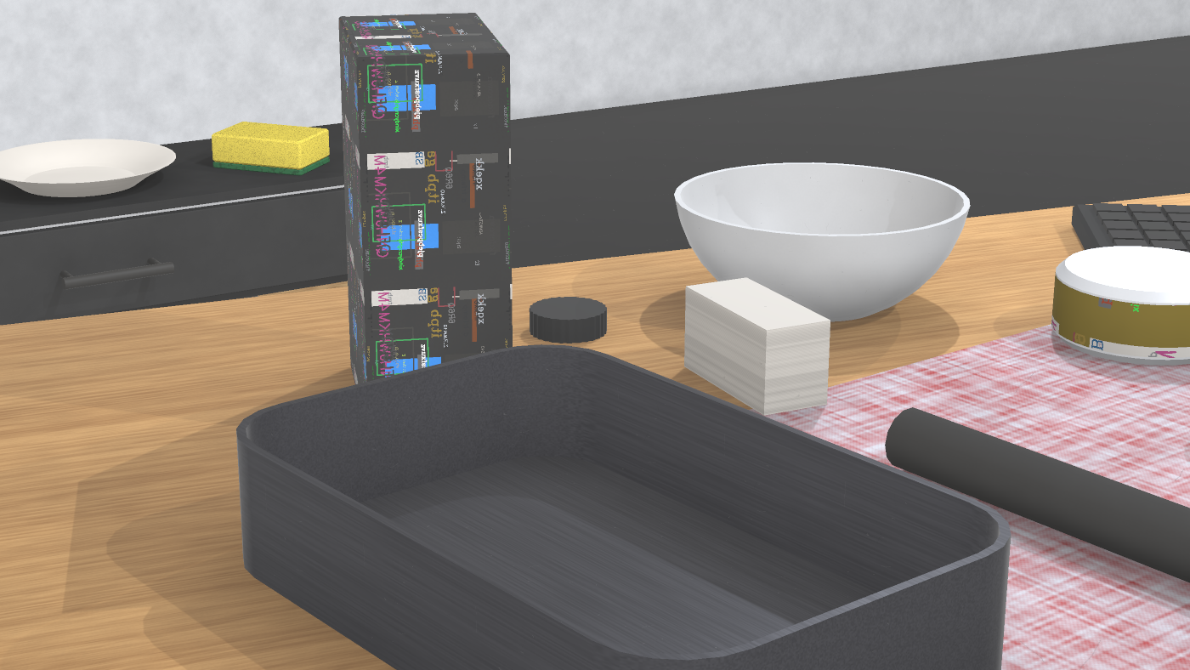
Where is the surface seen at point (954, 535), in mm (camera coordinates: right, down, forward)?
(117, 65, 673)

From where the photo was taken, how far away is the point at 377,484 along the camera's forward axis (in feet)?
2.572

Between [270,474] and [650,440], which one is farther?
[650,440]

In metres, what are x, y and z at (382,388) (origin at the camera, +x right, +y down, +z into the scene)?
(-0.080, 0.020, 0.774)

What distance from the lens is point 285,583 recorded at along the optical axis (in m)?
0.707

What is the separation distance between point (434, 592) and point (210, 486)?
0.201 m

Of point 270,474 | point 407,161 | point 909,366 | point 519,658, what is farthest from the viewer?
point 909,366

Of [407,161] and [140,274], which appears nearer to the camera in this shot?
[407,161]

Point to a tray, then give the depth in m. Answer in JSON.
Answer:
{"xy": [607, 528], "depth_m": 0.759}

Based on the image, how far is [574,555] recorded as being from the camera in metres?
0.736

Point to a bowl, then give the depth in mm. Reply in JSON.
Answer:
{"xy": [825, 207], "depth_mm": 1085}

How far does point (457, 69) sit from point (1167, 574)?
1.075 ft

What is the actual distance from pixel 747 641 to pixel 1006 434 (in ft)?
0.759

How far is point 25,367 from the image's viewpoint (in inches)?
36.89

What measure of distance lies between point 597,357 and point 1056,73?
469.6 centimetres

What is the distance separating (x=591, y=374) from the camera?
0.809 meters

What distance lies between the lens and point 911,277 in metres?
0.981

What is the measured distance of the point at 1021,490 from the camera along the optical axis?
0.762 m

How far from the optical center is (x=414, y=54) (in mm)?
804
